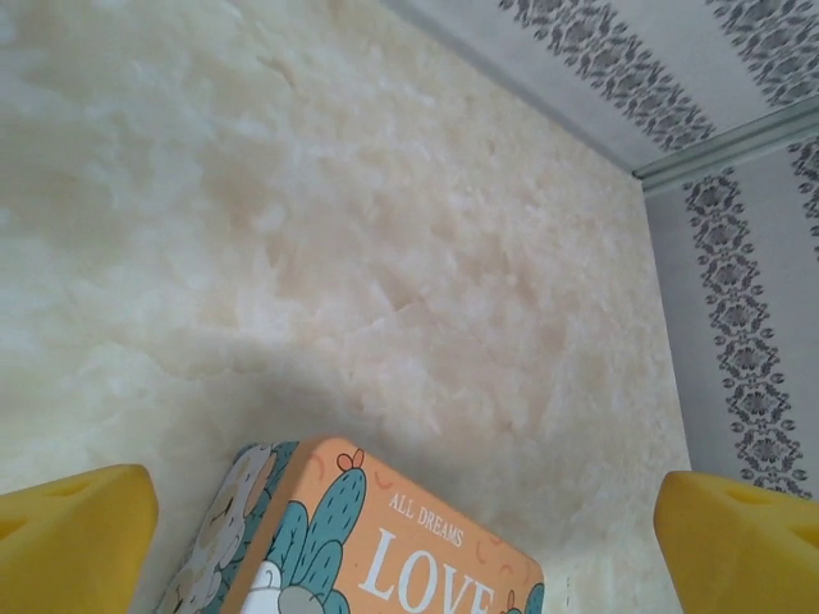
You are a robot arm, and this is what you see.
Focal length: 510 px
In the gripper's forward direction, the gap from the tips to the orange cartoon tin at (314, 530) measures 7 cm.
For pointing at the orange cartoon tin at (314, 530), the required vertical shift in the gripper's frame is down.
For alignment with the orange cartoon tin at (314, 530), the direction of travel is left.
